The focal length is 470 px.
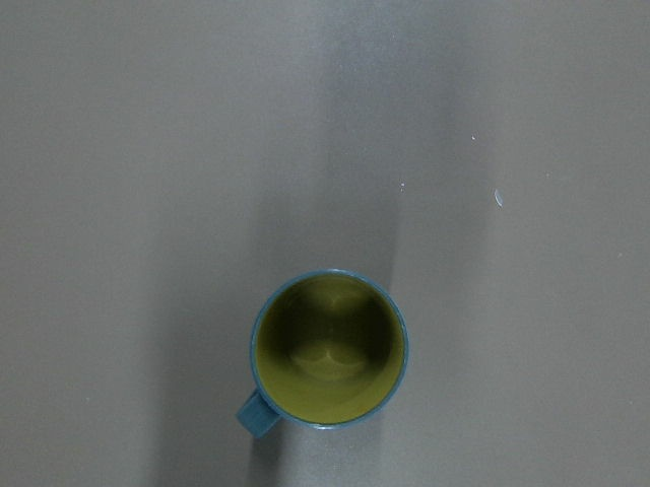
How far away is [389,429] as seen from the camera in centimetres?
33.8

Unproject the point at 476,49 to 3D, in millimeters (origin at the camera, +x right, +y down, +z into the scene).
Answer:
(116, -149, 361)

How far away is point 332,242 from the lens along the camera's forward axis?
1.146 feet

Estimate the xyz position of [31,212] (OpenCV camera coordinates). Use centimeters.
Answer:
(-22.0, -2.2, 35.1)

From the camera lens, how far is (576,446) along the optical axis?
13.28 inches

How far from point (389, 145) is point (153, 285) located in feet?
0.670

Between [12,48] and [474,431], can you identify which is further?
[12,48]

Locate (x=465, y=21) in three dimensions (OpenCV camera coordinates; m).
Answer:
(0.108, -0.171, 0.363)

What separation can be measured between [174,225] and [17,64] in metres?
0.177

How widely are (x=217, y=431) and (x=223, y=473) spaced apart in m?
0.029

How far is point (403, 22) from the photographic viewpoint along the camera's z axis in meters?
0.363

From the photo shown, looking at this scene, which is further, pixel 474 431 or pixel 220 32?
pixel 220 32

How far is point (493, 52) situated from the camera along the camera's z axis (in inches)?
14.22

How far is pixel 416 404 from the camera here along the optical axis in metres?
0.340

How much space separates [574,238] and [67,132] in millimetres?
390

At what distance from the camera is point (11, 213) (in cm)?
35.1

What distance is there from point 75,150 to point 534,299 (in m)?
0.361

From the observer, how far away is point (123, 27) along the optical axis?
1.188ft

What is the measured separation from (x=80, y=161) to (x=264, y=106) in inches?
5.71

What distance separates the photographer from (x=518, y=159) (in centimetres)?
35.4
